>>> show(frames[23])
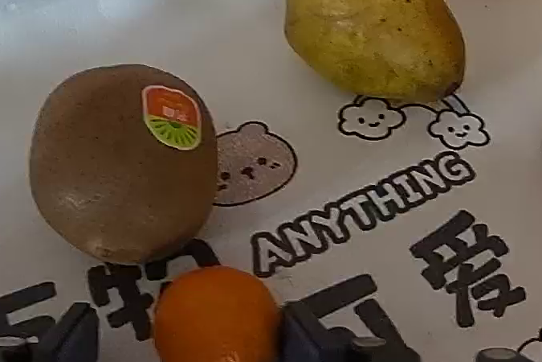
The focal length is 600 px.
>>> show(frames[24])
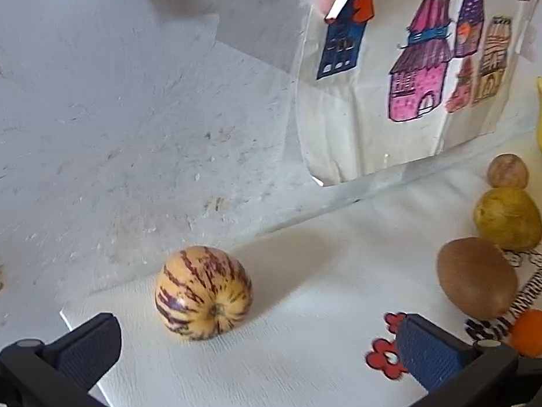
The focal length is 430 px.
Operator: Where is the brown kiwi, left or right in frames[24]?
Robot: right
